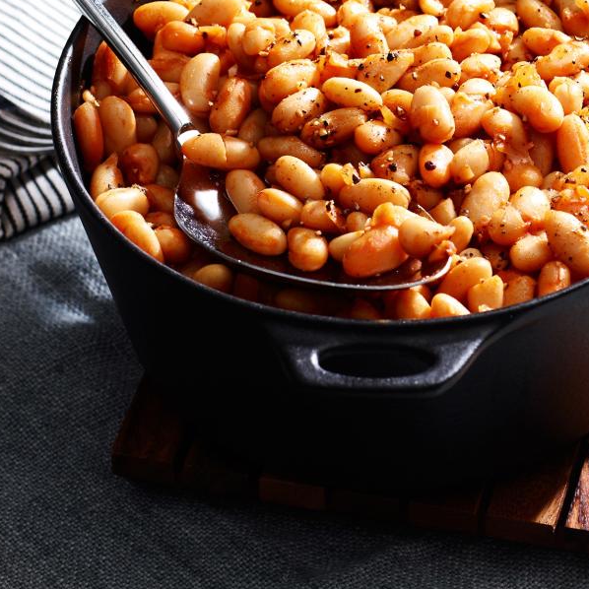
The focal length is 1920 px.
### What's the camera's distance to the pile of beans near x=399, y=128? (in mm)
558 mm.

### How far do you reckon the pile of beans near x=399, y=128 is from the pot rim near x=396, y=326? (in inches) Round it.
4 in.

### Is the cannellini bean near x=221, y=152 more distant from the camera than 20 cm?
Yes.

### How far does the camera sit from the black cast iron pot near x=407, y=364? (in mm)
501 mm.

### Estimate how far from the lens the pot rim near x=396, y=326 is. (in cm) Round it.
48 cm.

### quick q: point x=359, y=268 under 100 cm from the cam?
Yes.

